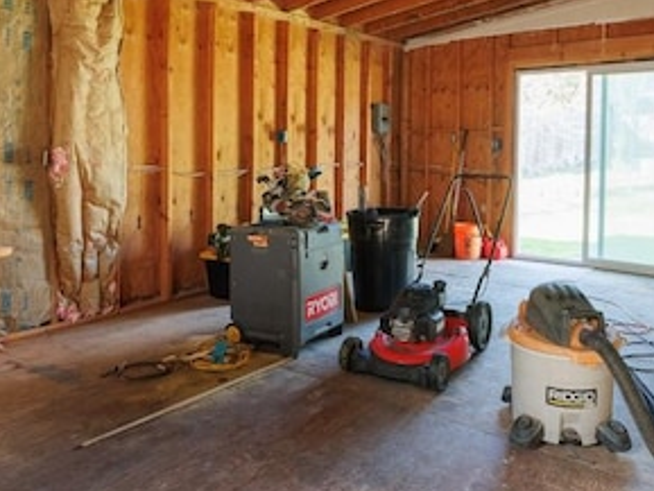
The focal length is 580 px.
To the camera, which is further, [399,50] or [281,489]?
[399,50]

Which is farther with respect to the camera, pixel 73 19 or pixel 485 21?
pixel 485 21

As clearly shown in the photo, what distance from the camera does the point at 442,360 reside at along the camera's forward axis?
3.15 m

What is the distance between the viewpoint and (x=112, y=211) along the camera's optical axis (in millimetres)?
4552

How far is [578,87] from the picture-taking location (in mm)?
5980

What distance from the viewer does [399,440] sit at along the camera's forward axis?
106 inches

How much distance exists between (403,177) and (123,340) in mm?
4364

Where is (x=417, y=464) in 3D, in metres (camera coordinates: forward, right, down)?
(2.49, 0.39, 0.89)

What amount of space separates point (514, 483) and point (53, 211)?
3.57 meters

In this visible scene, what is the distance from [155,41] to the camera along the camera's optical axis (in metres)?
4.75

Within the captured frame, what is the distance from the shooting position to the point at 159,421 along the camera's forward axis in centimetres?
298

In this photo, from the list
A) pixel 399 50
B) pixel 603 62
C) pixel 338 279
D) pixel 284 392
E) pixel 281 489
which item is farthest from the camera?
pixel 399 50

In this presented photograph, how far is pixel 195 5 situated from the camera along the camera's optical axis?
4981mm

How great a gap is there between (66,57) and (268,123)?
2042mm

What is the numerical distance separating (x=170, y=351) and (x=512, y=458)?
2278 millimetres

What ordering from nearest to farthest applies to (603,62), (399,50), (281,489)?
1. (281,489)
2. (603,62)
3. (399,50)

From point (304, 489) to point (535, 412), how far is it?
1040 millimetres

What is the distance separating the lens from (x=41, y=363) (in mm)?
3817

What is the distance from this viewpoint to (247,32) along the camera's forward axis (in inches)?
211

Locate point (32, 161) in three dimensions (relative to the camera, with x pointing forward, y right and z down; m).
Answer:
(4.27, -2.02, -0.62)

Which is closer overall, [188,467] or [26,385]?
[188,467]

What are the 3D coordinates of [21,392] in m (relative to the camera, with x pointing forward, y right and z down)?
(3.38, -1.57, 0.74)

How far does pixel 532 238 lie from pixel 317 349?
3.93 m
